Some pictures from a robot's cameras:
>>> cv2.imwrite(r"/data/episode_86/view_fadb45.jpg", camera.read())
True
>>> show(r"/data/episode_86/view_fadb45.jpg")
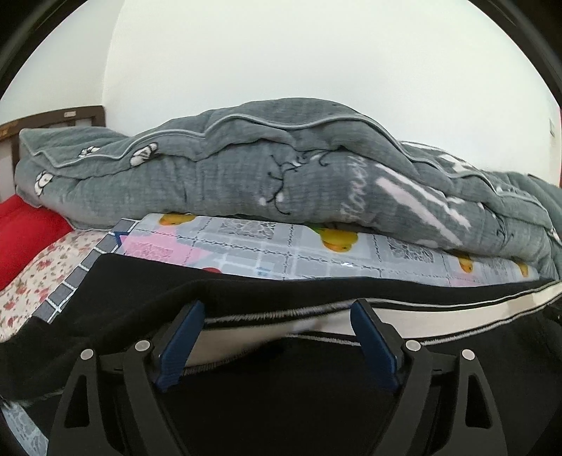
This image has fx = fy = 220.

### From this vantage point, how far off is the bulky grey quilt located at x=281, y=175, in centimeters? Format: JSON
{"answer_cm": 30.2}

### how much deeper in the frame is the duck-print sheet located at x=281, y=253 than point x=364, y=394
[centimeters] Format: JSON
{"answer_cm": 14.8}

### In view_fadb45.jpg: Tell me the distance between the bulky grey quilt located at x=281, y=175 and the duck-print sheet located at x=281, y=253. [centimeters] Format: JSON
{"answer_cm": 11.6}

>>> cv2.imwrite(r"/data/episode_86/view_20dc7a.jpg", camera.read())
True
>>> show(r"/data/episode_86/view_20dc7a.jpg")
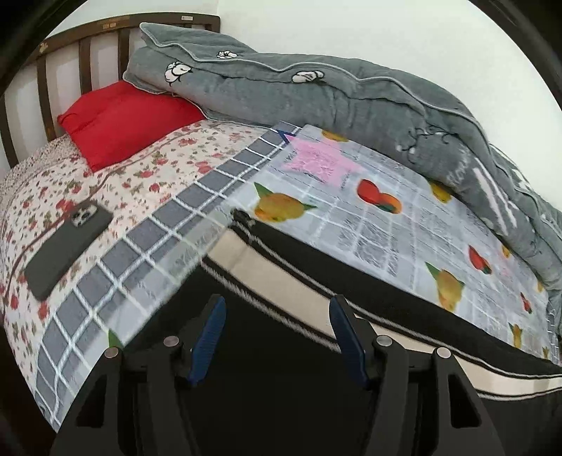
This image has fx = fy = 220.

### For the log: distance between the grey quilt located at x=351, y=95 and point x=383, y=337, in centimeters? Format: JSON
{"answer_cm": 45.4}

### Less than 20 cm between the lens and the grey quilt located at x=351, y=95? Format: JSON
{"answer": false}

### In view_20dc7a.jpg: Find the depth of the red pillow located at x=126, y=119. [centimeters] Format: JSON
{"answer_cm": 29.9}

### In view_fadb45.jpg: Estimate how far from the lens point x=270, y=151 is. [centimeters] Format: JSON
{"answer_cm": 31.3}

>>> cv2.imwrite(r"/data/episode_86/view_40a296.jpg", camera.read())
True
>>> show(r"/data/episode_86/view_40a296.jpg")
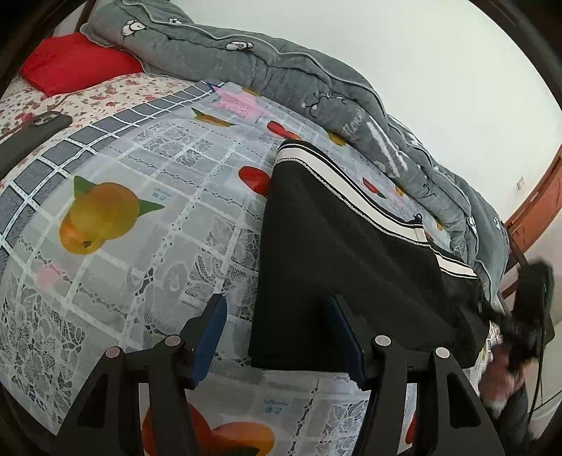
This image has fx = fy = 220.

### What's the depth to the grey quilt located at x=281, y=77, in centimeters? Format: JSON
{"answer_cm": 42.4}

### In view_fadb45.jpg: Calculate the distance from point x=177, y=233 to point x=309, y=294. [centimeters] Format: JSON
{"answer_cm": 21.5}

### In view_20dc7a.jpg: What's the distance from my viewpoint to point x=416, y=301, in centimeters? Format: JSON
{"answer_cm": 17.3}

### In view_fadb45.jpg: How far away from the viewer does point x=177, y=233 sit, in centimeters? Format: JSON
{"answer_cm": 27.8}

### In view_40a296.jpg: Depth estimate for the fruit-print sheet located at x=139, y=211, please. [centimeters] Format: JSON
{"answer_cm": 12.4}

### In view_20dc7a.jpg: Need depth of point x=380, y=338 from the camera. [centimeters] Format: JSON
{"answer_cm": 7.2}

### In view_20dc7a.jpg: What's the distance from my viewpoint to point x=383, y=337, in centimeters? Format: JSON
{"answer_cm": 7.2}

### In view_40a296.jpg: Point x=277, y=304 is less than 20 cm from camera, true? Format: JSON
{"answer": true}

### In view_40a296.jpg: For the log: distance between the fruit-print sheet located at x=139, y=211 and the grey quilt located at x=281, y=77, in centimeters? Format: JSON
{"answer_cm": 50.5}

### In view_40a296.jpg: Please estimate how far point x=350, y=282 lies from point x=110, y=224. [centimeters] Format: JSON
{"answer_cm": 17.1}

